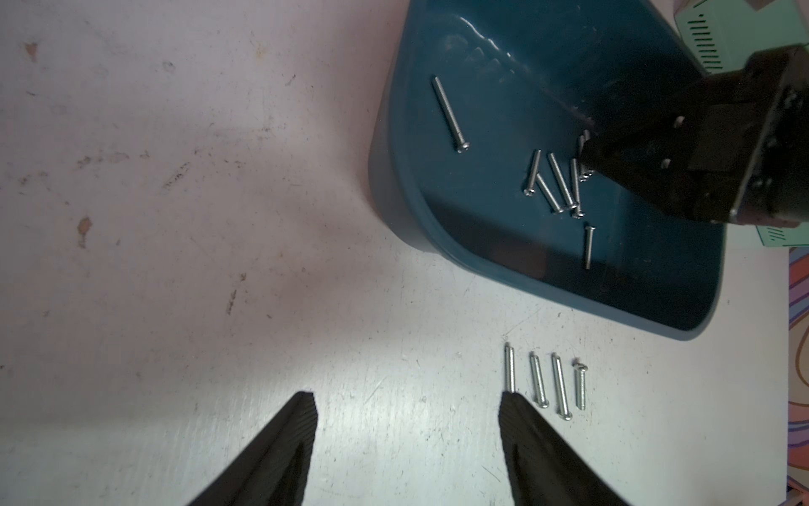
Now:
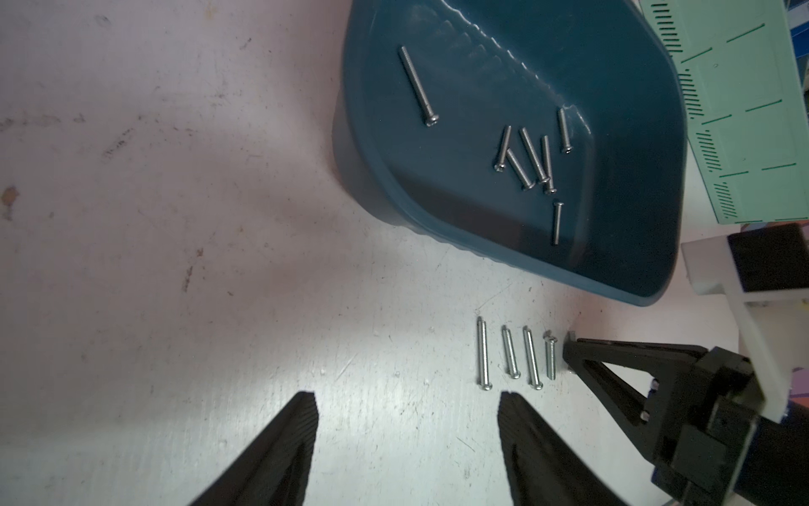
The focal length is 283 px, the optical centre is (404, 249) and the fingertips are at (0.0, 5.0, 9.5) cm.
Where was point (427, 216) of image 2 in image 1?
[454, 246]
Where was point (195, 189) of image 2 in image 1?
[241, 218]
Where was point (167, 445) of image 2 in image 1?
[207, 461]
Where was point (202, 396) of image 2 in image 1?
[240, 415]
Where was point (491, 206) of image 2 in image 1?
[520, 231]
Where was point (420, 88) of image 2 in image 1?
[452, 116]
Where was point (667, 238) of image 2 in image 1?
[709, 266]
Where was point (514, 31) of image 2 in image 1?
[543, 55]
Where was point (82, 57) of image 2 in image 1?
[149, 99]
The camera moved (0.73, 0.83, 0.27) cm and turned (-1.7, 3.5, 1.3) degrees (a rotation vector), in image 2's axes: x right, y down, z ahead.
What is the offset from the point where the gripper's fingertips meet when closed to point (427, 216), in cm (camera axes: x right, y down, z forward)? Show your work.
In image 1: (454, 246)
Lens distortion: small, but non-square pixels can throw off triangulation
Depth ≈ 9.8 cm
Right of the camera = (x − centre x) × depth / focal length = (427 − 404) × 9.8 / 283 = 0.8 cm
Down from the camera = (y − centre y) × depth / focal length = (216 − 249) × 9.8 / 283 = -1.1 cm
Offset = (right, down, depth) − fingertips = (0.8, -1.1, 9.8) − (0.0, 5.0, 9.5) = (0.8, -6.1, 0.3) cm
Would the fingertips close on that exact spot? no
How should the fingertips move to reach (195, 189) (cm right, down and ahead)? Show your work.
In image 1: (241, 218)
Lens distortion: small, but non-square pixels can throw off triangulation
Depth ≈ 12.1 cm
Right of the camera ≈ -9.0 cm
Down from the camera ≈ -2.4 cm
Offset = (right, down, depth) − fingertips = (-9.0, -2.4, 12.1) − (0.0, 5.0, 9.5) = (-9.0, -7.4, 2.6) cm
Would the fingertips close on that exact spot? no
